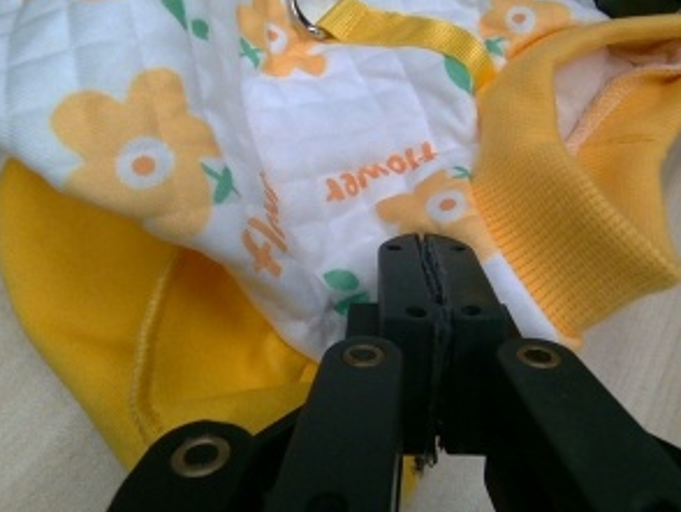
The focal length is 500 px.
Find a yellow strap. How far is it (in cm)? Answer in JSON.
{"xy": [355, 24], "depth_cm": 13.8}
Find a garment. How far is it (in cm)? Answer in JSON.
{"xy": [163, 112], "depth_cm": 8.2}
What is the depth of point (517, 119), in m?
0.101
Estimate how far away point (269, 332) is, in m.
0.098
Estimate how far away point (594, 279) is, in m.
0.090
